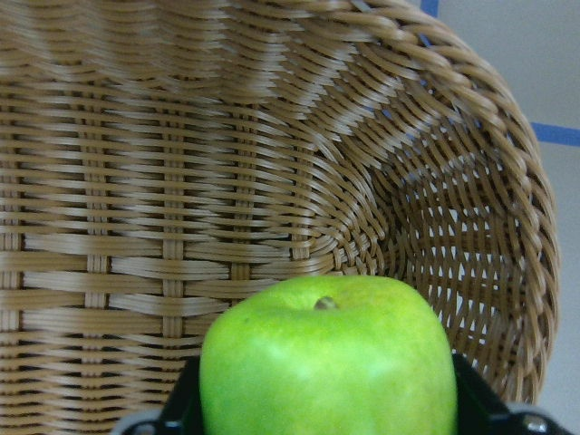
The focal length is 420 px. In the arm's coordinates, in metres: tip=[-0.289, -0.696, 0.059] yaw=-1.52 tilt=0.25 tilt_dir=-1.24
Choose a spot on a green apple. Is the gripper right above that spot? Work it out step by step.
Green apple: at (319, 355)
Where the gripper would land: (291, 329)
Gap right in the picture ≈ -0.015 m (as if seen from straight overhead; perspective puts the point's pixel right of the landing spot)
Gap up in the picture ≈ 0.023 m (as if seen from straight overhead; perspective puts the point's pixel below the landing spot)
Picture right, in the arm's axes = (cos(yaw), sin(yaw)) = (cos(-1.52), sin(-1.52)) = (0.051, -0.999)
Picture up, in the arm's axes = (-sin(yaw), cos(yaw)) = (0.999, 0.051)
Move = gap right * picture right + gap up * picture up = -0.015 * (0.051, -0.999) + 0.023 * (0.999, 0.051) = (0.022, 0.016) m
New position = tip + move = (-0.289, -0.696) + (0.022, 0.016) = (-0.267, -0.680) m
Distance to move = sqrt(0.022^2 + 0.016^2) = 0.027 m
Lined up (within 0.02 m)? 0.027 >= 0.02, so no
